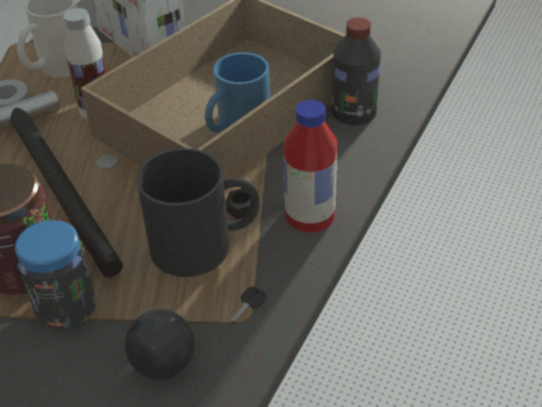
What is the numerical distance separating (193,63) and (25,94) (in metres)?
0.231

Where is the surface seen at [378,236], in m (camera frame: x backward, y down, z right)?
(-2.190, 0.088, 0.282)

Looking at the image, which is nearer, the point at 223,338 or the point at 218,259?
the point at 223,338

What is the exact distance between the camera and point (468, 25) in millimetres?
1250

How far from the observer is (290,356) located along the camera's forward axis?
32.50 inches

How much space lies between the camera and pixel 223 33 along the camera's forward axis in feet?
3.879

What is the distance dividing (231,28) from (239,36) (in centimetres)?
2.5

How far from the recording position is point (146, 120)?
3.581 ft

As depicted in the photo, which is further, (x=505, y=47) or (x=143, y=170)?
(x=505, y=47)

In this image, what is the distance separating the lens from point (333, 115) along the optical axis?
43.16 inches

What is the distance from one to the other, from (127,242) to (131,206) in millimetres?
60

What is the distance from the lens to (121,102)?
108.4 cm

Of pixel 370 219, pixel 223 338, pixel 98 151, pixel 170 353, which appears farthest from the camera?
pixel 98 151

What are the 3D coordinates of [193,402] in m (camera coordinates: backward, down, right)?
(-0.782, 0.187, -0.073)

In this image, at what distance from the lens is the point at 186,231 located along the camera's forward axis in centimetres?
84.6

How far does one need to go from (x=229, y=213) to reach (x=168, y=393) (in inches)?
9.68

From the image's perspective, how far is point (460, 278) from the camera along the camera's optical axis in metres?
2.077

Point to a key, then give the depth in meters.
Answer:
(250, 300), 0.863 meters
